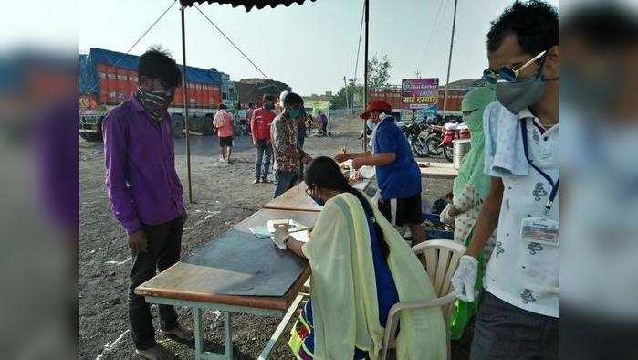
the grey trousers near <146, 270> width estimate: 1.2 ft
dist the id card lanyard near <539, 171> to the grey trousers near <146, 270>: 7.6 ft
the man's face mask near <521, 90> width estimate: 0.5 ft
